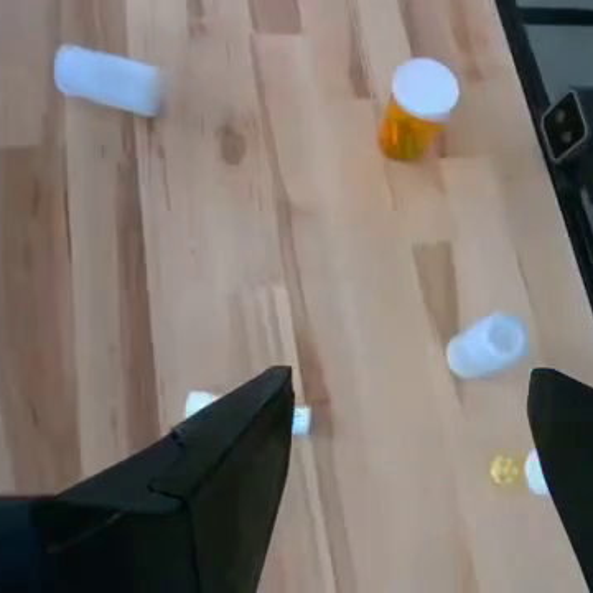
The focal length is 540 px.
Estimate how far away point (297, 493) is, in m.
0.330
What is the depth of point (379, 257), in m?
0.385
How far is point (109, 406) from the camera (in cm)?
31.8
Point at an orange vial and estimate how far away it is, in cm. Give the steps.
Location: (424, 99)
Edge pixels: (407, 160), (433, 60)
Apparent size = sqrt((433 - 407)^2 + (160 - 60)^2) = 103 px
True size: about 7.3 cm
Distance from the camera = focal length * true size / apparent size = 540 * 7.3 / 103 = 38.3 cm
